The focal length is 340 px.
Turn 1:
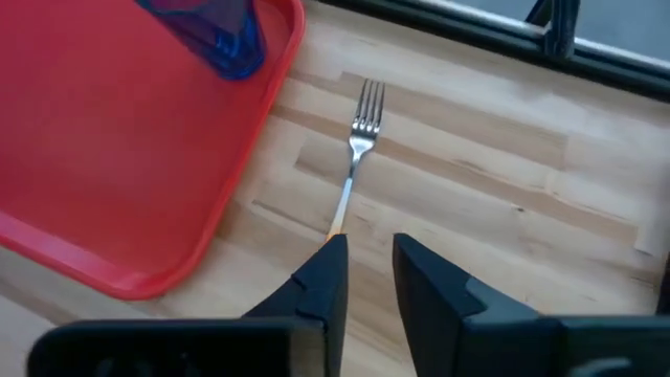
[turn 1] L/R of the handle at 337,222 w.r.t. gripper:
left
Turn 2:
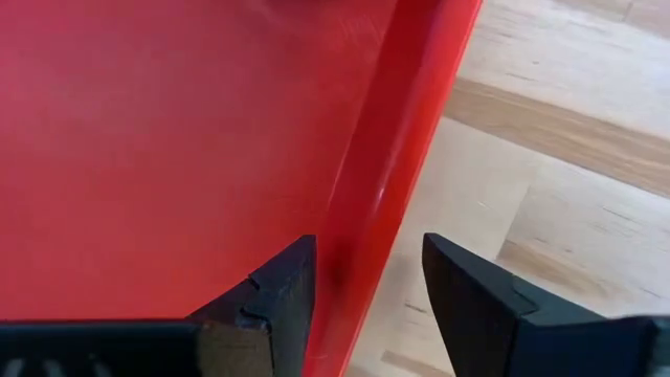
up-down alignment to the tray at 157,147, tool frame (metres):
0.03 up
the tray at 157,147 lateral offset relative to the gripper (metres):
0.08 to the left
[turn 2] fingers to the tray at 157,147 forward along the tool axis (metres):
0.03
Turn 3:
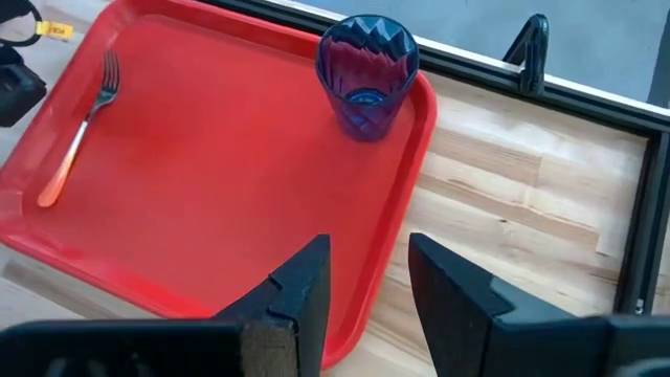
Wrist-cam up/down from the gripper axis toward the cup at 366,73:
up
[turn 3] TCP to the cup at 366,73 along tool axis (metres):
0.29
